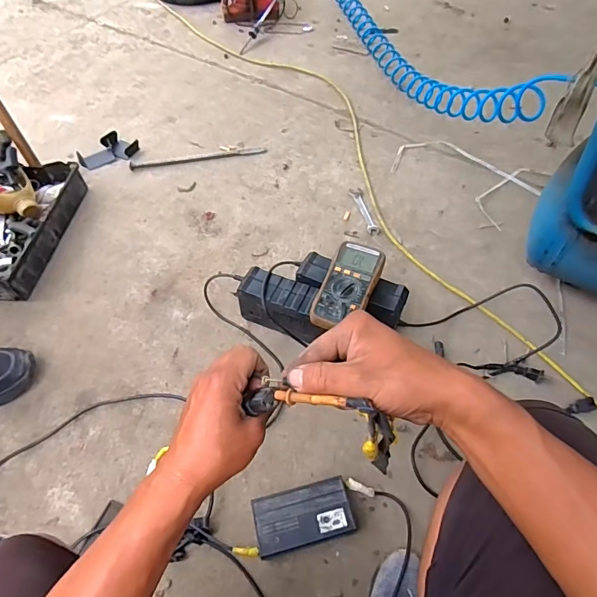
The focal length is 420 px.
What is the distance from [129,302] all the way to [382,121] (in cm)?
77.6

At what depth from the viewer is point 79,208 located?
3.166 feet

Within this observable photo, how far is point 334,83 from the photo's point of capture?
118.5 centimetres

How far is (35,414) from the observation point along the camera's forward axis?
73.0 cm

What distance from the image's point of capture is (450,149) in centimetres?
103.2

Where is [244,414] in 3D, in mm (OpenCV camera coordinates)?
(-45, 97, 354)

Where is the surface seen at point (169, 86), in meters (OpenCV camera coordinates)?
(-0.364, -0.596, 1.194)

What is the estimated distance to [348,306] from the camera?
68.2 cm

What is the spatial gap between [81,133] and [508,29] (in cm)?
125.4

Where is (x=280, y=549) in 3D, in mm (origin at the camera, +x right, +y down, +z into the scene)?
(-25, 348, 589)

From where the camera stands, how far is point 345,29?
4.281ft

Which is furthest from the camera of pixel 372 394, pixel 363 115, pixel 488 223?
pixel 363 115

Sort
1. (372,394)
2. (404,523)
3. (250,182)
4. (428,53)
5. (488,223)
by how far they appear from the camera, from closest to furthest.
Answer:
(372,394), (404,523), (488,223), (250,182), (428,53)

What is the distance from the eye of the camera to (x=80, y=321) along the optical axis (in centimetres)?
82.2

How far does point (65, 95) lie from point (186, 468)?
1258 mm

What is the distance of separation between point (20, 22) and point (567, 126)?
1.649 m

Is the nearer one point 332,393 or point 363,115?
point 332,393

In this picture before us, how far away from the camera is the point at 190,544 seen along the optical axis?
24.67 inches

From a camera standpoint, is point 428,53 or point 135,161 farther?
point 428,53

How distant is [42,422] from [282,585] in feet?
1.554

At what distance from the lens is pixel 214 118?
111.6 centimetres

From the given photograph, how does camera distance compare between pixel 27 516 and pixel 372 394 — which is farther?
pixel 27 516

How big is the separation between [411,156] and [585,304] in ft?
1.649
